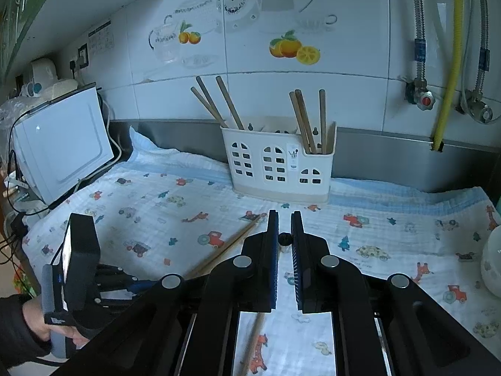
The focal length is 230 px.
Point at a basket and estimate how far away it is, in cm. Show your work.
Position in the image: (270, 164)
Edges: (227, 159), (332, 160)
Size in the image = √((332 − 227)² + (160 − 159)²) = 105 px
Physical size ≈ 18.9 cm
Distance = focal length × physical size / size in the image = 230 × 18.9 / 105 = 41.4 cm
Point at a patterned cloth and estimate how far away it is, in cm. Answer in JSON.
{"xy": [163, 208], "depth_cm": 40.6}
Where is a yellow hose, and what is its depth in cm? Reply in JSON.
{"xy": [456, 45], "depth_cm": 27.4}
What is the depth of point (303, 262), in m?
0.08
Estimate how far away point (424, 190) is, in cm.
43.0
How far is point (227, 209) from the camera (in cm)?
40.8
